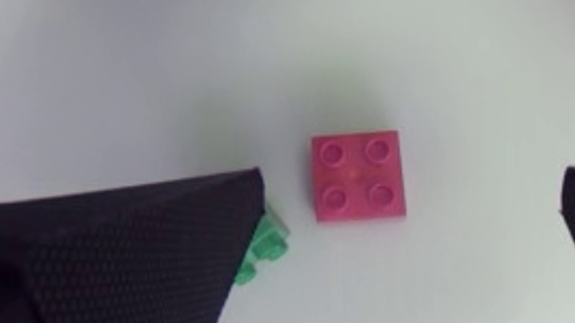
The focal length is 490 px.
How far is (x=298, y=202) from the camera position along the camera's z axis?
0.193 m

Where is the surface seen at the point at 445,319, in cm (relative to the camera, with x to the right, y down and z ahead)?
(5.6, 6.2, 17.2)

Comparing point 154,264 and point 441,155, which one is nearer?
point 154,264

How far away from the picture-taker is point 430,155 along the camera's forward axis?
0.608 feet

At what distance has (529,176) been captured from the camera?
17.5 cm

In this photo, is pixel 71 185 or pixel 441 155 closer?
pixel 441 155

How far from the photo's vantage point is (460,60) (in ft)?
0.623

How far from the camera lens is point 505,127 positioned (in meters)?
0.181

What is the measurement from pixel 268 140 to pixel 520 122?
103 mm

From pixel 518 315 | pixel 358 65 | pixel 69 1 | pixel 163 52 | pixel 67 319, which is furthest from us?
pixel 69 1

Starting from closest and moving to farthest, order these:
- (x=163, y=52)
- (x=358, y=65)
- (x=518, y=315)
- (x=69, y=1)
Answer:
1. (x=518, y=315)
2. (x=358, y=65)
3. (x=163, y=52)
4. (x=69, y=1)

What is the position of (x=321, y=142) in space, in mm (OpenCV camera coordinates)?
(12, -7, 176)

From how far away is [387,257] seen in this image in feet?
0.595

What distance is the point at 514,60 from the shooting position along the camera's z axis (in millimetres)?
185

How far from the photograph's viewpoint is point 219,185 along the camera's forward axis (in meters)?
0.092

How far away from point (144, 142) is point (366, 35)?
0.358ft

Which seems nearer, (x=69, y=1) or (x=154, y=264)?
(x=154, y=264)

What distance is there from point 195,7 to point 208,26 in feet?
0.044

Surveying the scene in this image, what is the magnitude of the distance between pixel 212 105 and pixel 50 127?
9.0 cm

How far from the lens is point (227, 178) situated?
98 millimetres

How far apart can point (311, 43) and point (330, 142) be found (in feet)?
0.180

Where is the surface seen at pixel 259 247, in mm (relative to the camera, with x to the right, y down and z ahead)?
(-10, 29, 164)

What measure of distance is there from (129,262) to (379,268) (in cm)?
13.0
